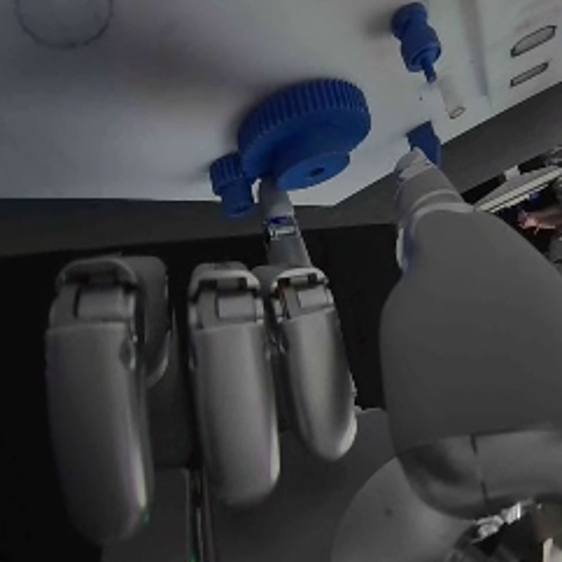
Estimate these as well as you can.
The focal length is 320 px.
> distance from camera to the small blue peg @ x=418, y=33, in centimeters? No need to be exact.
8 cm.
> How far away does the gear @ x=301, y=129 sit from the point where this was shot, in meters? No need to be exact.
0.12 m.
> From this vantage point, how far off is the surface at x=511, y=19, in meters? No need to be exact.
0.08 m.
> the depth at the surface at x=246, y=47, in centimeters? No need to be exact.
8 cm.
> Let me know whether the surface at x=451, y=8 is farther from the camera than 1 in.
Yes.
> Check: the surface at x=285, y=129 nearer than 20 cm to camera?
Yes.
